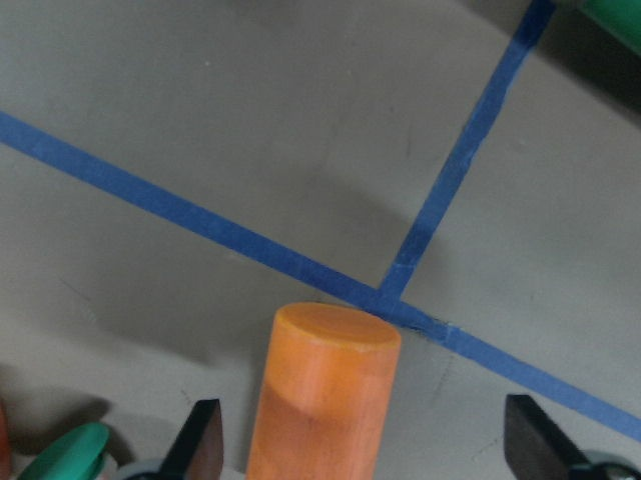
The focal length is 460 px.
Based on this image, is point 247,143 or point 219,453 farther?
point 247,143

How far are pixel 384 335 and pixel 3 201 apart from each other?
14.5 centimetres

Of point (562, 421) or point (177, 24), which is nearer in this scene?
point (177, 24)

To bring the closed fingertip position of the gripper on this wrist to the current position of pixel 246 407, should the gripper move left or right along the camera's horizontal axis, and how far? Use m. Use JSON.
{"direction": "left", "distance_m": 0.044}

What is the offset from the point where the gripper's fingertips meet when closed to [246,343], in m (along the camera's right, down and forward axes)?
(-0.043, -0.016, 0.027)

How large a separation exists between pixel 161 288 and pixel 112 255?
0.071 feet

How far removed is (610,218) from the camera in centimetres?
19.9

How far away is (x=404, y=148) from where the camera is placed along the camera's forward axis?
0.183 meters

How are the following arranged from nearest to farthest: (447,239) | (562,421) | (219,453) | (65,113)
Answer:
(219,453) < (65,113) < (447,239) < (562,421)

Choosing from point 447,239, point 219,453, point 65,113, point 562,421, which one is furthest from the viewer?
point 562,421

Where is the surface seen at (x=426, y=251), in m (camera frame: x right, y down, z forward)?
(0.042, 0.004, 0.191)

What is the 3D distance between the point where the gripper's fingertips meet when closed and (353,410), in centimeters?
0.9

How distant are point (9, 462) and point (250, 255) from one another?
123mm

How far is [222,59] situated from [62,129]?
0.206 ft

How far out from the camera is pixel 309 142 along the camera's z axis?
0.586 feet

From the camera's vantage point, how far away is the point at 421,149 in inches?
7.24

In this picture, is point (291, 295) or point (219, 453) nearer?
point (219, 453)

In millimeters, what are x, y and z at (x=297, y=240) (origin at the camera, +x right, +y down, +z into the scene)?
(-10, -1, 184)

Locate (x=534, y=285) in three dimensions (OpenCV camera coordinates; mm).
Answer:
(91, 19, 199)

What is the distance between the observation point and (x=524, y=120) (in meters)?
0.185

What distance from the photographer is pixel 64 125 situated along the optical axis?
166 mm

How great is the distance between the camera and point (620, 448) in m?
0.218

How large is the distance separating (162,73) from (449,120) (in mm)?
109

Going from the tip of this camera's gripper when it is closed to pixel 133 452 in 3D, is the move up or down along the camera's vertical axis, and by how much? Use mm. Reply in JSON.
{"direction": "down", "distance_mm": 28}

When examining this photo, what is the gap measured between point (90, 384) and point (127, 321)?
0.097ft

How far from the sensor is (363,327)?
163mm

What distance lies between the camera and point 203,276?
0.593ft
